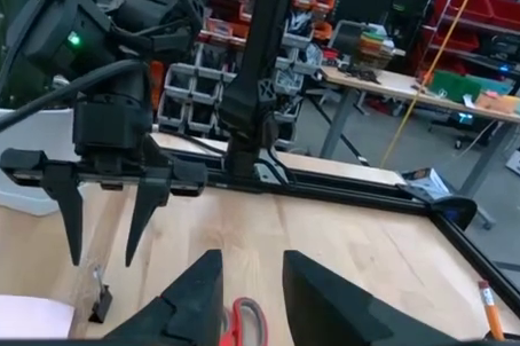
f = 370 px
Viewed through the wrist-mounted camera, the orange pencil is displaced vertically from the gripper's boresight by 13.4 centimeters down.
The lateral shift required before the jaws line up with the orange pencil is 21.7 centimeters right.
The orange pencil lies ahead of the gripper tips, along the gripper axis, by 15.7 centimeters.
Seen from the camera, the red-handled scissors lie at a depth of 36.0 centimeters.
